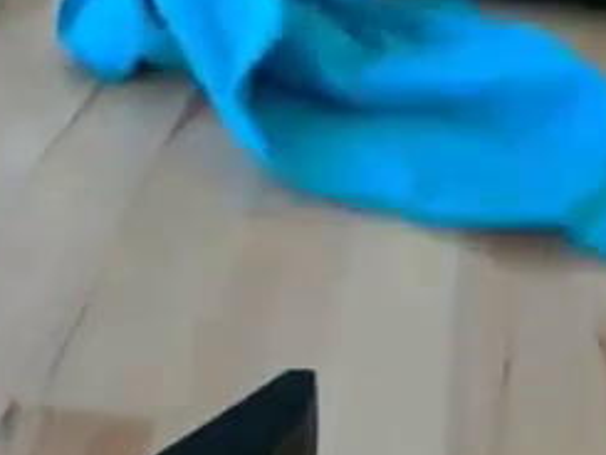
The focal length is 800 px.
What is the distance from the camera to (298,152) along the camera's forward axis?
352mm

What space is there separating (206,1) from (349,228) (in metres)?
0.136

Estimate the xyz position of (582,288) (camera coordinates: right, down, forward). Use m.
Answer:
(0.108, 0.023, 0.297)

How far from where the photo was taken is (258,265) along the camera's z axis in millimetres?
307

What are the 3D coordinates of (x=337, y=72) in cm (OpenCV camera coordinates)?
(1.7, -7.2, 38.2)

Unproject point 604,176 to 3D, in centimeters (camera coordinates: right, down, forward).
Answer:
(13.3, -2.2, 34.0)

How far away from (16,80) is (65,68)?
0.024 meters

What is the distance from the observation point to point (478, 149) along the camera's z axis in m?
0.357

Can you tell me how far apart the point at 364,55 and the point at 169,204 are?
12.9cm

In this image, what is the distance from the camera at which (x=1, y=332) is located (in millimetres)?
280

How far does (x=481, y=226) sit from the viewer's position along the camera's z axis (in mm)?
327

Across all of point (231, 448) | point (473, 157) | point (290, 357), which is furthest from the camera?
point (473, 157)

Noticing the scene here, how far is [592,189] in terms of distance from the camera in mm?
334

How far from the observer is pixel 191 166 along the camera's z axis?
14.09 inches

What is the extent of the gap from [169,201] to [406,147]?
0.104 m

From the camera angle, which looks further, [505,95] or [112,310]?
[505,95]

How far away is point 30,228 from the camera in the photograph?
323mm

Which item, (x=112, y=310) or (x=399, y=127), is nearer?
(x=112, y=310)

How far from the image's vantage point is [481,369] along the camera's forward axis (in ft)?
0.872

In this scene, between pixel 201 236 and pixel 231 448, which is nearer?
pixel 231 448

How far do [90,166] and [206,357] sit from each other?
0.124 m

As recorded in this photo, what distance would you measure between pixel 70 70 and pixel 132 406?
22.4cm

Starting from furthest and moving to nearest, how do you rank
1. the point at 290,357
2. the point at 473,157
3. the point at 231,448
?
the point at 473,157, the point at 290,357, the point at 231,448
